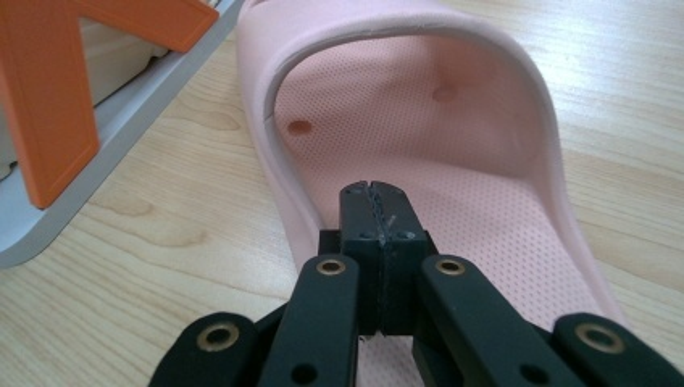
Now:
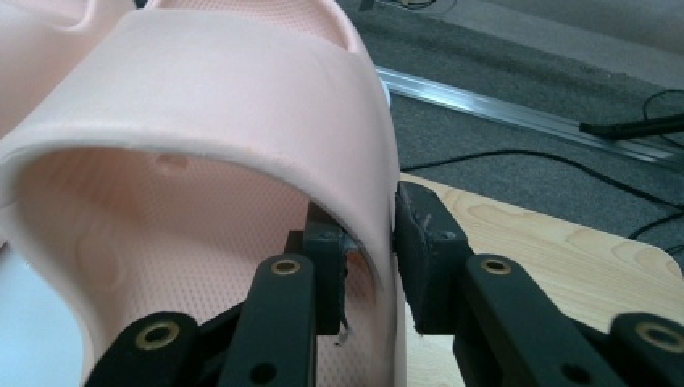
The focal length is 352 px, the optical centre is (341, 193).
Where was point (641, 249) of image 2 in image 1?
out of view
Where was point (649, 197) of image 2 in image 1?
out of view
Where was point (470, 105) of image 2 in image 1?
hidden
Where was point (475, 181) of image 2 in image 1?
hidden
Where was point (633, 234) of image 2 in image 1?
out of view
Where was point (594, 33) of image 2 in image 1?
out of view
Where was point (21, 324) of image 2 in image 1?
out of view
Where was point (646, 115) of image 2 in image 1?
out of view
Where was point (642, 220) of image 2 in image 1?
out of view
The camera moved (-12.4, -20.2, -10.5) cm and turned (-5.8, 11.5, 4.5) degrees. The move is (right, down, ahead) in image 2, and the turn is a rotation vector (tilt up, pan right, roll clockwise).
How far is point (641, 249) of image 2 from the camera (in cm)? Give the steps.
Same point in image 1: out of view, so can't triangulate
Depth by eye ≈ 32.2 cm
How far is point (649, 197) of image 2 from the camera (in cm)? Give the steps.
Same point in image 1: out of view, so can't triangulate
Depth by eye ≈ 106.8 cm
